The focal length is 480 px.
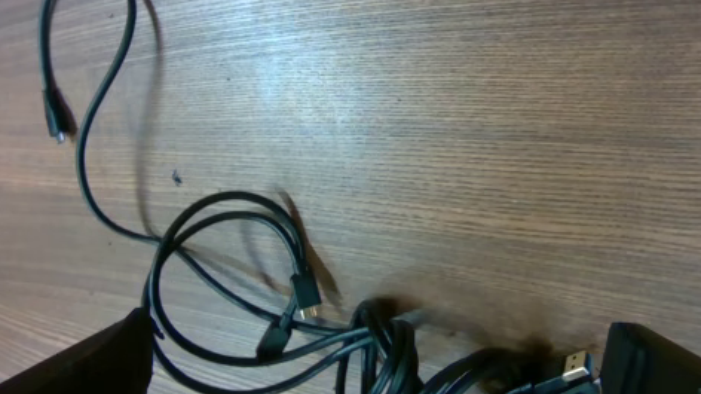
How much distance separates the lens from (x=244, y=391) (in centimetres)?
33.9

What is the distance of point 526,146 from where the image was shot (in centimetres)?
23.5

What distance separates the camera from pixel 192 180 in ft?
1.14

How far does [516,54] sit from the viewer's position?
0.748 feet

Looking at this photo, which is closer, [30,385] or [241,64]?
[30,385]

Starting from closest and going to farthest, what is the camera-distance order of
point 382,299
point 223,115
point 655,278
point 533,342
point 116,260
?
point 655,278
point 533,342
point 382,299
point 223,115
point 116,260

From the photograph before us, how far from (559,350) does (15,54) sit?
0.47m

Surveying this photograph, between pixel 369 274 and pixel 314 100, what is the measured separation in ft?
0.36

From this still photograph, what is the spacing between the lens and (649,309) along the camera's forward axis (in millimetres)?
223

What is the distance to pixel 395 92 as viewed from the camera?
10.31 inches

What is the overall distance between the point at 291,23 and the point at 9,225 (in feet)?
1.18

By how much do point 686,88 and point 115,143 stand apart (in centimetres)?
37.3

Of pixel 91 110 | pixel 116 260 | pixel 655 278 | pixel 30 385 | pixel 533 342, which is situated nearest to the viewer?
pixel 30 385

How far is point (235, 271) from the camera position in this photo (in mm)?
344

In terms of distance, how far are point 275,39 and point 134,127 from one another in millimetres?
141

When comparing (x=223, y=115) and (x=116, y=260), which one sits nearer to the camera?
(x=223, y=115)

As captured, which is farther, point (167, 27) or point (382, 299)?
point (167, 27)

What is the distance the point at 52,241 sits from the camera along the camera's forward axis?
0.44m

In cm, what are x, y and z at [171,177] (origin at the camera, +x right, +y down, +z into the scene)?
(-12.8, -1.4, 35.5)

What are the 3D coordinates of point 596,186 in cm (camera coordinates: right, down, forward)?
(11.8, -0.5, 22.3)

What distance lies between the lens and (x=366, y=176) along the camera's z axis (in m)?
0.28

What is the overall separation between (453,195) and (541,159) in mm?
50

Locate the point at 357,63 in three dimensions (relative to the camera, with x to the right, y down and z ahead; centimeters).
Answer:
(0.4, -7.6, 26.9)
